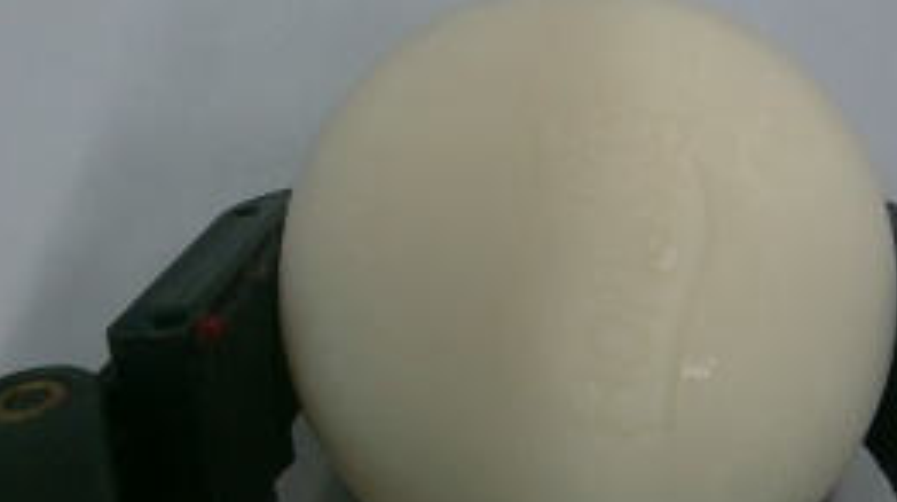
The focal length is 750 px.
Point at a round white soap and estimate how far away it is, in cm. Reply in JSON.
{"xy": [592, 276], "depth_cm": 6.6}
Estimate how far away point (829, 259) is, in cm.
7.0
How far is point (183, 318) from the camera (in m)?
0.069
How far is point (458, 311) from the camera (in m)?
0.068
